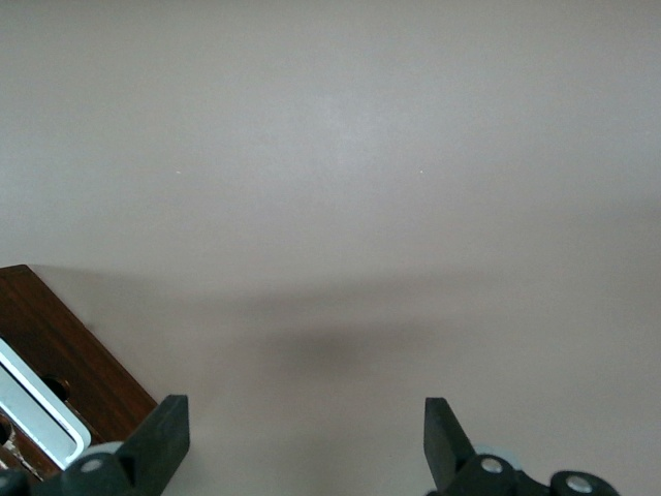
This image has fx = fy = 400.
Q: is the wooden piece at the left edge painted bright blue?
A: no, it's dark brown
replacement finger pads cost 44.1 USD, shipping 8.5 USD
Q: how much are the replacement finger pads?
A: 44.1 USD
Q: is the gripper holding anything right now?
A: Nothing is visible between the fingers, they're open with just the plain pale surface behind them.
Q: How far is the surface at column 223, row 22 from the white handle at column 36, row 411? A rough figure will do.
A: Measured in 3D, the distance from the surface at column 223, row 22 to the white handle at column 36, row 411 is 51cm.
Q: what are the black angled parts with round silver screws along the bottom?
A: They look like the gripper's fingers.
